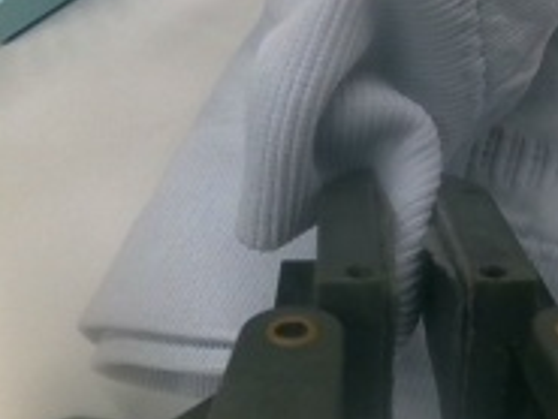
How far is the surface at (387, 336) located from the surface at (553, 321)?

distance from the surface at (387, 336) to the surface at (553, 321) is roughly 1.9 centimetres

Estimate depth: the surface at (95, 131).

From the lens, the surface at (95, 131) is about 25.9 centimetres away.

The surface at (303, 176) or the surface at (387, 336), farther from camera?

When the surface at (303, 176) and the surface at (387, 336) are compared by camera distance, the farther is the surface at (303, 176).

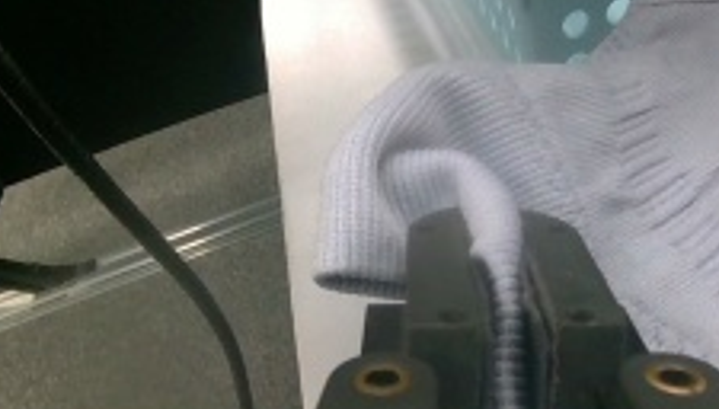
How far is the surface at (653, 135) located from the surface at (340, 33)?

distance from the surface at (653, 135) to the surface at (340, 33) is roughly 20.8 centimetres

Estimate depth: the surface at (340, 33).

From the lens, the surface at (340, 33) is about 33.8 centimetres away.

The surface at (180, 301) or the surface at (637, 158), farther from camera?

When the surface at (180, 301) and the surface at (637, 158) are compared by camera distance, the farther is the surface at (180, 301).

